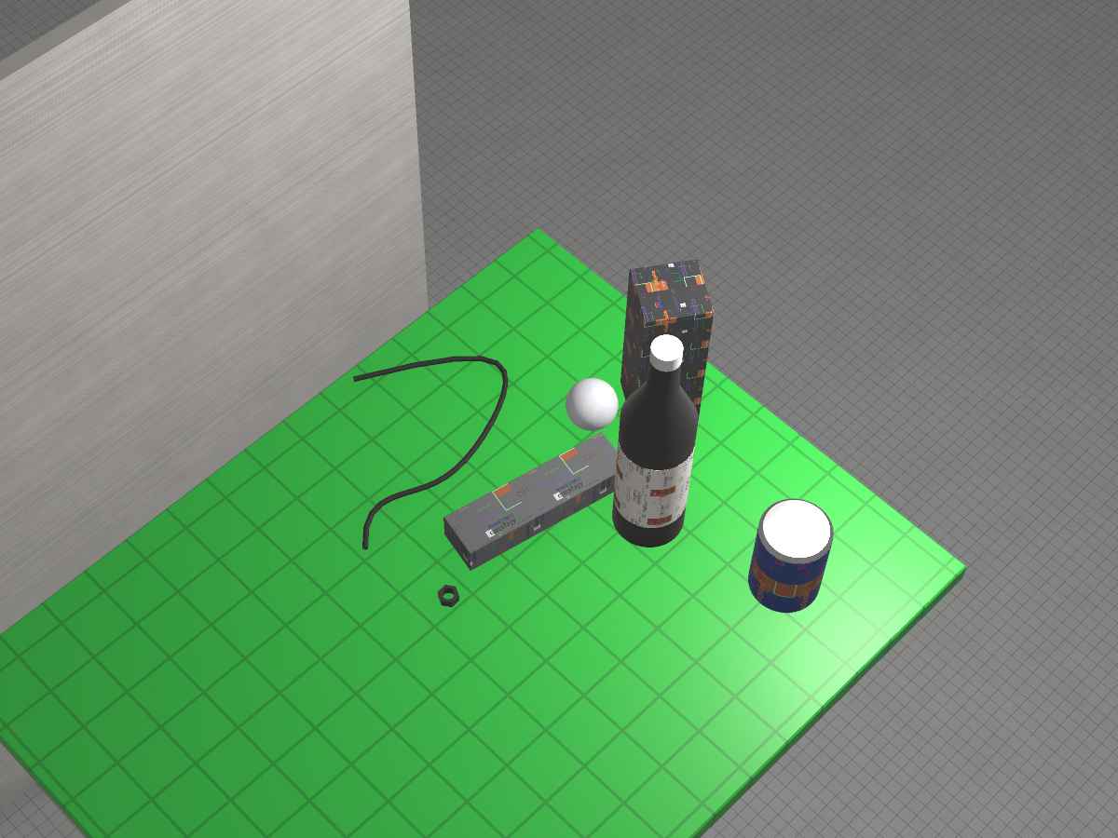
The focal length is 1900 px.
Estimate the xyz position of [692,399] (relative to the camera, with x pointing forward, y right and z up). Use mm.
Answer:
(2027, 142, 20)

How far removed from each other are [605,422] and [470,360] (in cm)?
17.8

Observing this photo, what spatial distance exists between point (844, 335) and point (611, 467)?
1179 millimetres

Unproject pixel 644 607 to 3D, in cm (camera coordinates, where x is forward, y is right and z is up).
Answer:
(194.1, 8.7, -19.2)

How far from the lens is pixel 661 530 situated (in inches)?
76.93

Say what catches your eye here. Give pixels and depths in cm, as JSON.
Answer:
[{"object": "ball", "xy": [592, 404], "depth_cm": 201.6}]

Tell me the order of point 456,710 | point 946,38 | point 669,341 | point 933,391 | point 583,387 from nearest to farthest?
point 669,341, point 456,710, point 583,387, point 933,391, point 946,38

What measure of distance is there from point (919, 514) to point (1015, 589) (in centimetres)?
18.3

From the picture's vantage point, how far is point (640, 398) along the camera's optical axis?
1.811 meters

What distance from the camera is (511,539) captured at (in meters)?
1.960

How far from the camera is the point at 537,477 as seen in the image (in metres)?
1.983

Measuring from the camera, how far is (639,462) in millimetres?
1852

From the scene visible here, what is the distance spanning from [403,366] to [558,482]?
241 millimetres

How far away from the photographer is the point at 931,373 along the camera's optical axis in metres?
3.042

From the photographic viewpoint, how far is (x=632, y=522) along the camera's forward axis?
6.394 feet

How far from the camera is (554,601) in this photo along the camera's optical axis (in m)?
1.943

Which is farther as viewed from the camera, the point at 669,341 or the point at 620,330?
the point at 620,330

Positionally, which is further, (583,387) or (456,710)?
(583,387)
